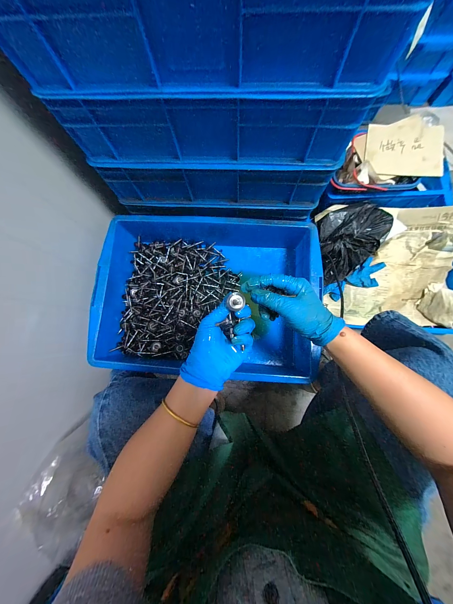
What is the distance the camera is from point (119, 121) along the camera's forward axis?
0.325 meters

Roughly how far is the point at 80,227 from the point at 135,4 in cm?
42.6

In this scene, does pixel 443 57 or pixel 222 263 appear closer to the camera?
pixel 222 263

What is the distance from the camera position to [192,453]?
0.344m

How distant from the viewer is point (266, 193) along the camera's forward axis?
46.9cm

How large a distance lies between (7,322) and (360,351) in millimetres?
594

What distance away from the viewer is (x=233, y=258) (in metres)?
0.570

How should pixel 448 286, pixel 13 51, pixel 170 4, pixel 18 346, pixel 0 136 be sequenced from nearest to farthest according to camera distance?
1. pixel 170 4
2. pixel 13 51
3. pixel 0 136
4. pixel 18 346
5. pixel 448 286

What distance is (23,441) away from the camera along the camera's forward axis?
43.8 cm

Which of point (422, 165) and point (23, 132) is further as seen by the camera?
point (422, 165)

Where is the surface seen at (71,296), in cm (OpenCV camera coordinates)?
(-40.6, -1.5, 53.4)

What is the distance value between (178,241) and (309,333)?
423 millimetres

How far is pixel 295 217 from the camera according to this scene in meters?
0.523

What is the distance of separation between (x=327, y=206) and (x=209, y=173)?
16.65 inches

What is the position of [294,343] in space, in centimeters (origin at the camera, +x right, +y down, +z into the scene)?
(17.2, 10.4, 51.3)

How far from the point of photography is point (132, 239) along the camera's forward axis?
547mm

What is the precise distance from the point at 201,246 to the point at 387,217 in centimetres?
54.3

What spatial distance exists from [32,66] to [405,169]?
2.671 feet

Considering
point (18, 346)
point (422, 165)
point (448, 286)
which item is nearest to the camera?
point (18, 346)

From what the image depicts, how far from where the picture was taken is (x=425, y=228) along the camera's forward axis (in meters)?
0.629

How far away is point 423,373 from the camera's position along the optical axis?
28.3 centimetres

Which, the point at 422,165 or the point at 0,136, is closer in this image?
the point at 0,136

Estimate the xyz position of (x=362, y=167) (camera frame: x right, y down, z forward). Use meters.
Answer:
(0.382, -0.378, 0.574)
